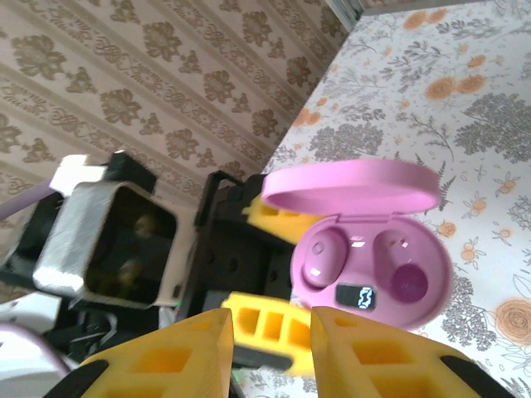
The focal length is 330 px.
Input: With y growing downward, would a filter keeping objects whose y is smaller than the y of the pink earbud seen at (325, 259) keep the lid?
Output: yes
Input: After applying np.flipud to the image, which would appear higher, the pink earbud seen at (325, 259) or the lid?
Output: the pink earbud
